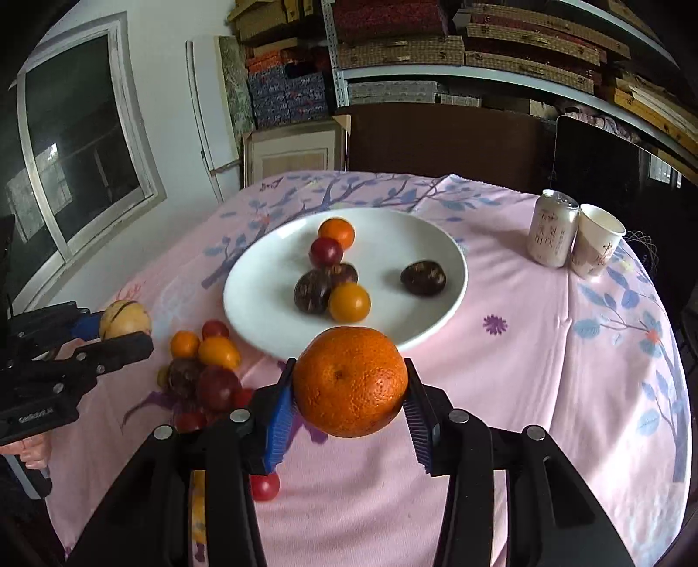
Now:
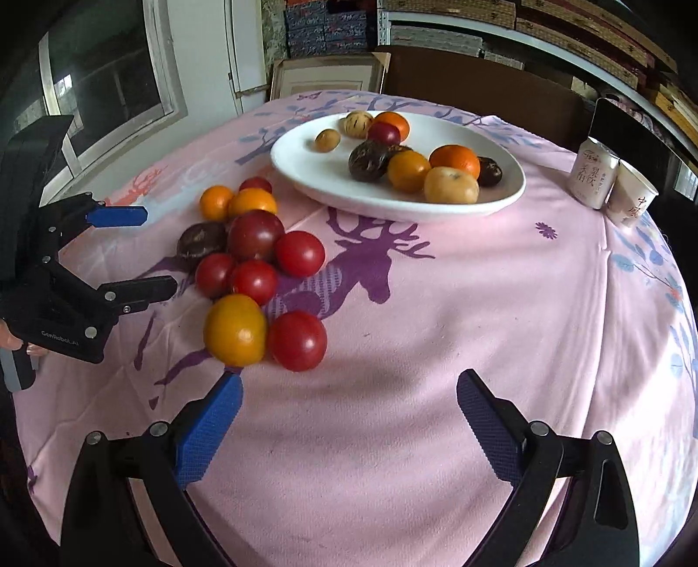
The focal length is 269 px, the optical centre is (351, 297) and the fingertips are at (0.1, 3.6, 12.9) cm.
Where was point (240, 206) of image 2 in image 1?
[204, 356]
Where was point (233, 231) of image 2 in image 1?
[199, 387]
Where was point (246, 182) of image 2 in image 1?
[207, 326]
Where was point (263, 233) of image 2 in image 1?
[223, 390]
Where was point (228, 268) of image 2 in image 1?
[200, 422]
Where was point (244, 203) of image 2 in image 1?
[206, 354]
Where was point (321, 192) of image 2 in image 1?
[266, 345]
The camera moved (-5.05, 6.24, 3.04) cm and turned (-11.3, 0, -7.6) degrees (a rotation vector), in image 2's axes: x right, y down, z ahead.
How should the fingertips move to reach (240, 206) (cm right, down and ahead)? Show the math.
Same point in image 1: (204, 356)
Lens distortion: too large to triangulate
Depth by eye ≈ 18.2 cm
Right of the camera ≈ -8.3 cm
Down from the camera ≈ -6.8 cm
Offset = (right, down, depth) - fingertips = (-8.3, -6.8, 18.2) - (0.1, 3.6, 12.9) = (-8.4, -10.4, 5.3) cm
Between the fingers? no
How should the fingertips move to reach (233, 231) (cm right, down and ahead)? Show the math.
Same point in image 1: (199, 387)
Lens distortion: too large to triangulate
Depth by eye ≈ 15.8 cm
Right of the camera ≈ -7.6 cm
Down from the camera ≈ -4.2 cm
Offset = (right, down, depth) - fingertips = (-7.6, -4.2, 15.8) - (0.1, 3.6, 12.9) = (-7.7, -7.8, 2.9) cm
Between the fingers? no
